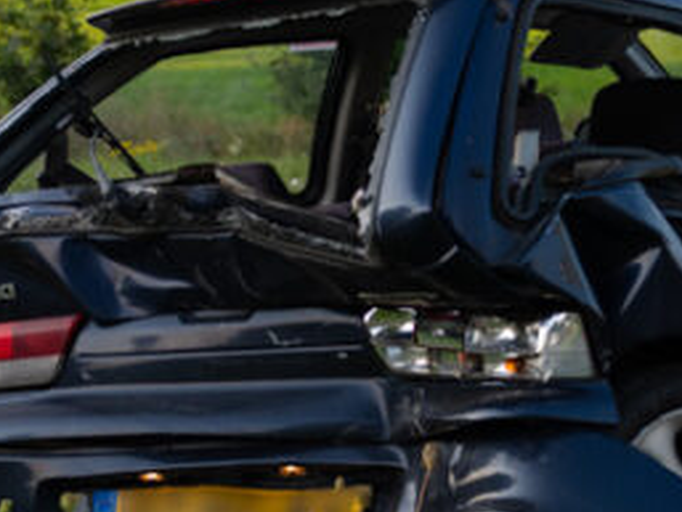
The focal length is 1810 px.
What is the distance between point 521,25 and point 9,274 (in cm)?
123

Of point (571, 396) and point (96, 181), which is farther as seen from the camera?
point (96, 181)

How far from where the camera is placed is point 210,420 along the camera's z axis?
3611mm

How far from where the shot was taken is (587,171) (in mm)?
3688

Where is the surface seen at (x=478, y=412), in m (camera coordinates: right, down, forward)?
(0.26, 0.29, 3.37)

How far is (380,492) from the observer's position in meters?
3.47

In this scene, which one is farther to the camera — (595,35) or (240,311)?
(595,35)

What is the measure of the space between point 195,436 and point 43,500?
1.24ft

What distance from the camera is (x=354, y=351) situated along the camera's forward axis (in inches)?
140

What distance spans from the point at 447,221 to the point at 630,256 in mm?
482

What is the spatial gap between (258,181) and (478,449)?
1307mm

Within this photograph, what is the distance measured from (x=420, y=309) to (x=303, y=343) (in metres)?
0.27

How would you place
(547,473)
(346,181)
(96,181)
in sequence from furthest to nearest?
(346,181), (96,181), (547,473)

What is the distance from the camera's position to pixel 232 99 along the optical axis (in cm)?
2366

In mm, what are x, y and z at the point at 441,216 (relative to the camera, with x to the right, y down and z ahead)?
(188, -74, 3376)

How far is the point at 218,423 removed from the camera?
142 inches

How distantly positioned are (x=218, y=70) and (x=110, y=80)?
2488cm

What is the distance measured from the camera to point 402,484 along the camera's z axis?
3436mm

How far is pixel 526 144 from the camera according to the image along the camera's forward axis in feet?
12.8

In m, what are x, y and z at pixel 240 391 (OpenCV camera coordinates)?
(-0.20, 0.27, 3.63)

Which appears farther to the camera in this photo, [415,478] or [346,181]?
[346,181]

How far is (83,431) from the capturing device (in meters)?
3.73

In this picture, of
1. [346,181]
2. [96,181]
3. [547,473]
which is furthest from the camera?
[346,181]
